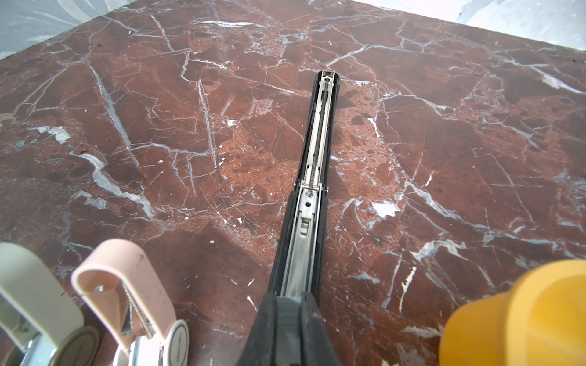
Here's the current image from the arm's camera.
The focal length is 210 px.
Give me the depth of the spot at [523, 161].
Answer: 194 mm
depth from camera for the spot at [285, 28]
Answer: 335 mm
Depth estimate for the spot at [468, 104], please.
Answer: 236 mm
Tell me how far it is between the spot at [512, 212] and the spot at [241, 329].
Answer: 226 mm
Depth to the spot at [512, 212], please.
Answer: 169 mm
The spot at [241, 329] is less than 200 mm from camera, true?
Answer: yes
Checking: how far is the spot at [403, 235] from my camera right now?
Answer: 160 mm
